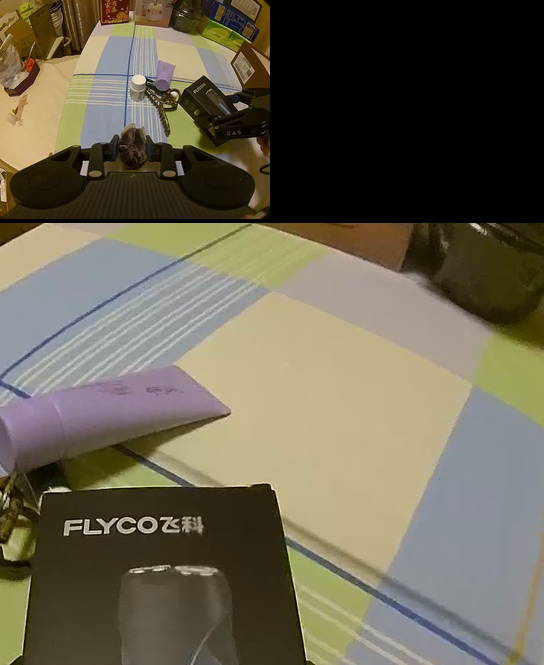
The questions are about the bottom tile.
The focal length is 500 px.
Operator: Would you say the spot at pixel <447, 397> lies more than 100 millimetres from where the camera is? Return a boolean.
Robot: True
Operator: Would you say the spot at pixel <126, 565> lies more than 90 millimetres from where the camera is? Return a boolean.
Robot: True
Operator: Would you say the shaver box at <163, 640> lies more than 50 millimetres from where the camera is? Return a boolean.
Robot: True
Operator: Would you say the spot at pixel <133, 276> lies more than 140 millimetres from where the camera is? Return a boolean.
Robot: True
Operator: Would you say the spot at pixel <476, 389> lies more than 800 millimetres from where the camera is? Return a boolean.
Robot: False
